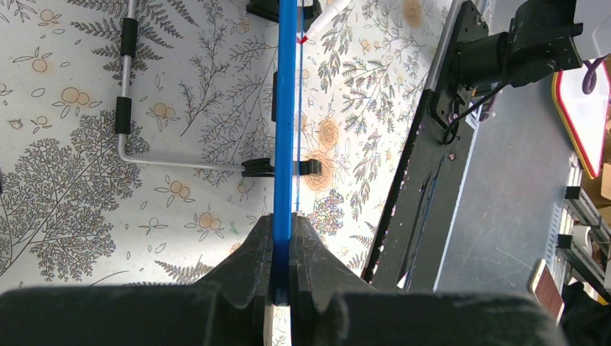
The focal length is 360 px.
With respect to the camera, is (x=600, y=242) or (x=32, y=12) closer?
(x=32, y=12)

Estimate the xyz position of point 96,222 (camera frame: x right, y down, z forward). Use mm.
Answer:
(-147, 35, 246)

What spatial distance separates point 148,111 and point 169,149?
0.106ft

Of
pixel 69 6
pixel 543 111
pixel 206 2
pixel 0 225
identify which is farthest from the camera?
pixel 543 111

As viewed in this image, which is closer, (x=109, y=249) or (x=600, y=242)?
(x=109, y=249)

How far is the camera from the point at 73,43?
240 mm

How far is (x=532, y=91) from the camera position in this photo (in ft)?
2.249

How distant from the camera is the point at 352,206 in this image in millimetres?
399

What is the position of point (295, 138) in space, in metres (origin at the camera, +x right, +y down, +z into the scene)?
(-0.010, -0.033, 0.353)

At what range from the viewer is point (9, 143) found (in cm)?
21.8

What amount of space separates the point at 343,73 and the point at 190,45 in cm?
17.0

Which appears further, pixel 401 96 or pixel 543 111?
pixel 543 111

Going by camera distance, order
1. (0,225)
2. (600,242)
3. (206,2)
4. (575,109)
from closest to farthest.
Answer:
(0,225)
(206,2)
(575,109)
(600,242)

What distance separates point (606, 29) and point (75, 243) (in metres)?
0.516

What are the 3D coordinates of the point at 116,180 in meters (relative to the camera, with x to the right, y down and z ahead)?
(-0.137, 0.005, 0.254)

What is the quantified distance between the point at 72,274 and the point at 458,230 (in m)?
0.477

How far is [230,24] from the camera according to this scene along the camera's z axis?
312 mm

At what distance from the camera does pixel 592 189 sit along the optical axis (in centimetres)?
246.5

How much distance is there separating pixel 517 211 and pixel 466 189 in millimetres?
176

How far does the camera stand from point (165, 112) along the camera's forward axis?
0.909ft

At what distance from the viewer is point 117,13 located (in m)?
0.257

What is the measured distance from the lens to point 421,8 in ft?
1.589

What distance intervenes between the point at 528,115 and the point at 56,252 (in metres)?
0.742
